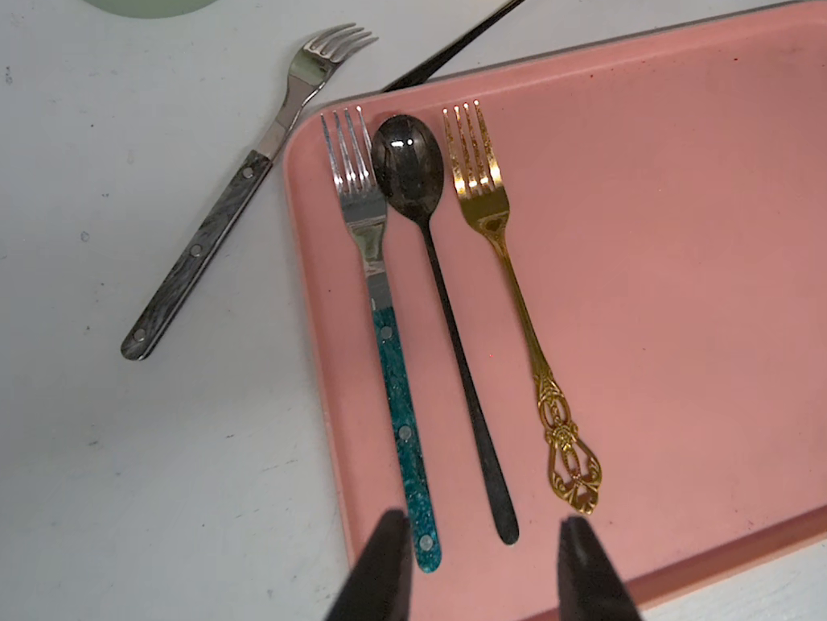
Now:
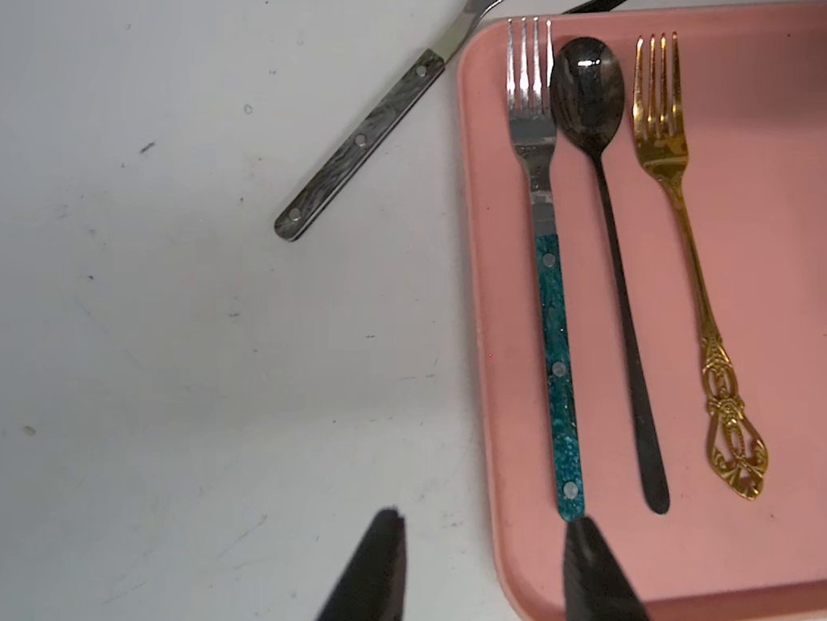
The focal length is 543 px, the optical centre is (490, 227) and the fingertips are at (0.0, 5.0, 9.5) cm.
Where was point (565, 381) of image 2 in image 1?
[412, 442]
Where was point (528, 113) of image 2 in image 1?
[353, 197]
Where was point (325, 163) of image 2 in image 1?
[164, 279]
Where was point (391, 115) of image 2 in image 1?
[223, 221]
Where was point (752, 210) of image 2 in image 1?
[571, 247]
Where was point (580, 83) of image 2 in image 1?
[397, 161]
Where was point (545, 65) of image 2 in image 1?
[365, 148]
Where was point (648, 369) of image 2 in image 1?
[489, 414]
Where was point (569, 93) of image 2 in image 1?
[389, 171]
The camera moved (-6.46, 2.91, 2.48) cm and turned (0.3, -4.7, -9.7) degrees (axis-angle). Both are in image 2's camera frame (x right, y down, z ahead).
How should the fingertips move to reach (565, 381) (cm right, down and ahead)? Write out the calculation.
Same point in image 1: (412, 442)
Lens distortion: small
With the camera's turn undone = (412, 442) rotated by (-0.3, 4.7, 9.7) degrees = (422, 431)
Disparity in x = 422 - 565 = -143 px
Pixels from centre = 422 - 490 = -68 px
Depth = (focal length × move right - pixels from centre × move ahead) / disparity = (543 × (-6.46) - (-68) × 2.48) / (-143) = (-3507.78 - (-168.64)) / (-143) = -3339.14 / (-143) = 23.4 cm
Right of the camera ≈ 3.2 cm
Down from the camera ≈ 6.2 cm
From the fingertips = (right, down, depth) - fingertips = (3.2, 6.2, 23.4) - (0.0, 5.0, 9.5) = (3.2, 1.2, 13.9) cm
Between the fingers? no
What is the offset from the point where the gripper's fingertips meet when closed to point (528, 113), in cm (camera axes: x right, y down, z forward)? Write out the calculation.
Same point in image 1: (353, 197)
Lens distortion: small
With the camera's turn undone = (353, 197) rotated by (-0.3, 4.7, 9.7) degrees = (406, 182)
Disparity in x = 406 - 528 = -122 px
Pixels from centre = 406 - 490 = -84 px
Depth = (focal length × move right - pixels from centre × move ahead) / disparity = (543 × (-6.46) - (-84) × 2.48) / (-122) = (-3507.78 - (-208.32)) / (-122) = -3299.46 / (-122) = 27.0 cm
Right of the camera ≈ 1.9 cm
Down from the camera ≈ -5.3 cm
From the fingertips = (right, down, depth) - fingertips = (1.9, -5.3, 27.0) - (0.0, 5.0, 9.5) = (1.9, -10.3, 17.5) cm
Between the fingers? no
